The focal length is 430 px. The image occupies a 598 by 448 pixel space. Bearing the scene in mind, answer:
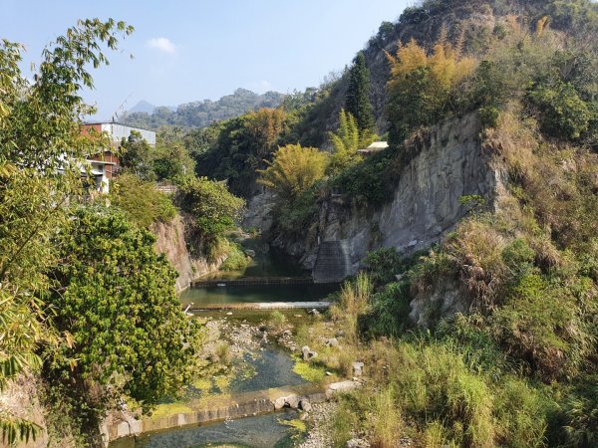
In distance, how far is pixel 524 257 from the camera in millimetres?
11281

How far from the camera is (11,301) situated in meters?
3.41

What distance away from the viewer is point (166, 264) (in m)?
8.79

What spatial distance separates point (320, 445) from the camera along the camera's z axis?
8.45 meters

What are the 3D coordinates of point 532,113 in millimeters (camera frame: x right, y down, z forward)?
(9082, -4280, 16734)

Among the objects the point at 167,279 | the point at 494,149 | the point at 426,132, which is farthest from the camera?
the point at 426,132

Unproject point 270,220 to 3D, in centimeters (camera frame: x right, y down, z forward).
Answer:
(-267, -33, 4050)

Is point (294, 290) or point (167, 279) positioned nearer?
point (167, 279)

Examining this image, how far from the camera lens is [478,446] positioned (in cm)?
762

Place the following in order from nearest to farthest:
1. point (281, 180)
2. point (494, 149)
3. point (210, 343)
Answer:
point (210, 343) → point (494, 149) → point (281, 180)

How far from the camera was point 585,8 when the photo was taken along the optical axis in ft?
127

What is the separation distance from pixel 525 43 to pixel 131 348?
20419 millimetres

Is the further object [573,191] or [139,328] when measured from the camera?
[573,191]

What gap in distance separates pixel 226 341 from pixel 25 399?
7455mm

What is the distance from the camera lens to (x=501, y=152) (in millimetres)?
15867

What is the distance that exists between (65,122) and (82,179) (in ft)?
2.80

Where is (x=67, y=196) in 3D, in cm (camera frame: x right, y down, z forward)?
(-300, -36, 558)

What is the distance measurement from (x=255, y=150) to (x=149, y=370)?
45.5 metres

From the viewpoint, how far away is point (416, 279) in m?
13.5

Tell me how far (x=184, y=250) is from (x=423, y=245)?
11968mm

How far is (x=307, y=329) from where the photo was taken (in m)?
14.9

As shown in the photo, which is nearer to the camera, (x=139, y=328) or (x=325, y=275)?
(x=139, y=328)

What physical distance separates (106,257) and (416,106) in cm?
1702
